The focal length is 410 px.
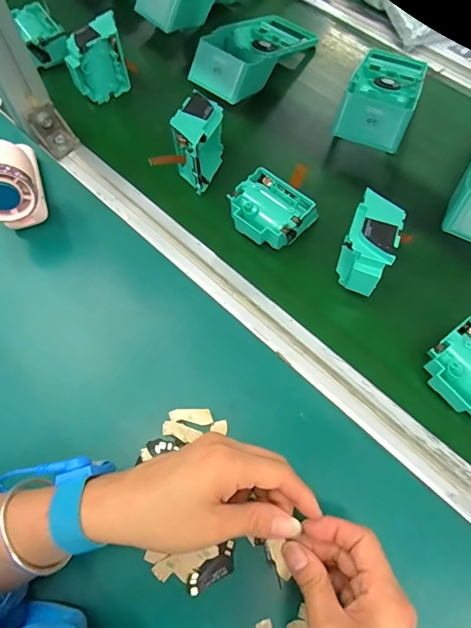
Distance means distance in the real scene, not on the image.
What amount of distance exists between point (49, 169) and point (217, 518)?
43.0 cm

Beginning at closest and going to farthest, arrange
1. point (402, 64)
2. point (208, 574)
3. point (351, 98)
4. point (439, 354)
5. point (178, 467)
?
point (178, 467)
point (208, 574)
point (439, 354)
point (351, 98)
point (402, 64)

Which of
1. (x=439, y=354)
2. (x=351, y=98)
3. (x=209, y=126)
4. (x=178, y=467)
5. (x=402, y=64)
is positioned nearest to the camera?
(x=178, y=467)

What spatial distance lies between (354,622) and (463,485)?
0.530ft

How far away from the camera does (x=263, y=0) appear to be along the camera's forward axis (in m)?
0.642

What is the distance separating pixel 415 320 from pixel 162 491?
290 millimetres

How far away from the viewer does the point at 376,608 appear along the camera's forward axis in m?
0.234

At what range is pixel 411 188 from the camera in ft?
1.548

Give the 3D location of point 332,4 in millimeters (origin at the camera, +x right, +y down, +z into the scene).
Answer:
(142, -453, 604)

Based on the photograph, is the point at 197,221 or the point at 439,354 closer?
the point at 439,354

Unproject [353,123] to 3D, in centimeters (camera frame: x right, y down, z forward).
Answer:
(13.4, -21.6, 46.7)

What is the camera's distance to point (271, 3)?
2.132 ft

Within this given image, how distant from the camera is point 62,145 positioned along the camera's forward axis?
19.21 inches

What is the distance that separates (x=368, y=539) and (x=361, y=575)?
0.021 metres

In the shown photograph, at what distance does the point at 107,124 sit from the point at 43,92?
3.31 inches

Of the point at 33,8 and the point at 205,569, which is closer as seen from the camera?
the point at 205,569

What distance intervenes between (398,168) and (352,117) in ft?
0.262

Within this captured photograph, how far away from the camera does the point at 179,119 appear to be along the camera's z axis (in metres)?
0.414

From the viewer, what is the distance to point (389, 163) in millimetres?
486

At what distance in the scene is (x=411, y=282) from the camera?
0.419 metres

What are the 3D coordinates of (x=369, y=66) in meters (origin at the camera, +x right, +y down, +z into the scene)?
(0.172, -0.318, 0.532)

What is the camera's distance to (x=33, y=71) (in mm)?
445

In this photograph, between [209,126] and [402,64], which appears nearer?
[209,126]
